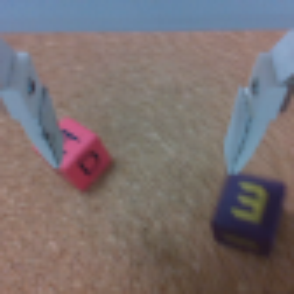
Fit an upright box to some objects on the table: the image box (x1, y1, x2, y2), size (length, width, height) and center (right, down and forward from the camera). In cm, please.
1. red letter block: [60, 119, 112, 189], [4.2, 2.9, 3.5], [-4.5, 0.5, 27.5] cm

